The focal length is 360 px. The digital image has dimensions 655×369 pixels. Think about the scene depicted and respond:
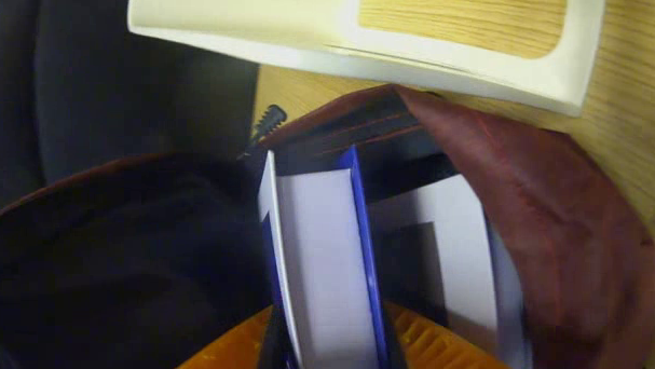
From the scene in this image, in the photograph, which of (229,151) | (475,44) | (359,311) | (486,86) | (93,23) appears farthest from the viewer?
(229,151)

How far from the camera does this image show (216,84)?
45.4cm

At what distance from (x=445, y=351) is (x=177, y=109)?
0.453 meters

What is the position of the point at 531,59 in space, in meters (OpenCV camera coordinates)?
(0.099, -0.066, 0.136)

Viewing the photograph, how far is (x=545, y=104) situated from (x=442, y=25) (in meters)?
0.106

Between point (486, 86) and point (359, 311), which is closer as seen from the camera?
point (486, 86)

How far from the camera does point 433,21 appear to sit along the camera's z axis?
18.6cm

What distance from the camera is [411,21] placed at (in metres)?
0.202

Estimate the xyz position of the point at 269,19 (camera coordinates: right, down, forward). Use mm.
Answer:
(-43, -140, 231)

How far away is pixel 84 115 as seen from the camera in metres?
0.360

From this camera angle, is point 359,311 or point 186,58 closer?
point 359,311

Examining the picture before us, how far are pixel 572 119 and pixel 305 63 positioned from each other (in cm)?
12.7

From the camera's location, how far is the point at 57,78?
317mm

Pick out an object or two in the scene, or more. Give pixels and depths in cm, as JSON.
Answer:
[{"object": "book", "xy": [330, 313], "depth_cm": 11.5}]

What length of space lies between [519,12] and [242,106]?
16.83 inches

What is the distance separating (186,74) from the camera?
42.0 cm

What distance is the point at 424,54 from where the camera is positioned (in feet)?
0.646

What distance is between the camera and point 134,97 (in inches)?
15.38
